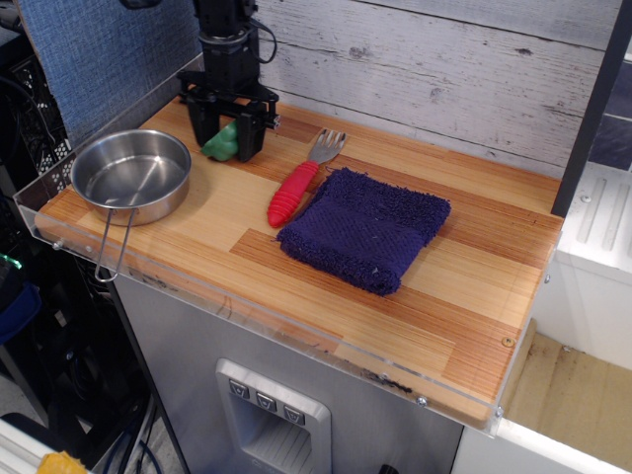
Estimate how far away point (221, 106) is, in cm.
53.7
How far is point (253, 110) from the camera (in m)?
0.520
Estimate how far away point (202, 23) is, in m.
0.484
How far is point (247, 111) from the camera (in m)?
0.520
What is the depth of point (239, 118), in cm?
52.3
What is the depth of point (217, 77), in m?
0.513
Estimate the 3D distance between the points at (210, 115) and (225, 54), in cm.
8.0
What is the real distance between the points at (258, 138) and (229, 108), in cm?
4.0
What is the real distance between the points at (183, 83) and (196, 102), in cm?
2.5
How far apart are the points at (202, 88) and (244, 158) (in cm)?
7.3
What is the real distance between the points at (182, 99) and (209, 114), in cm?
2.8
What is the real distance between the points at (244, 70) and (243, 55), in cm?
1.3
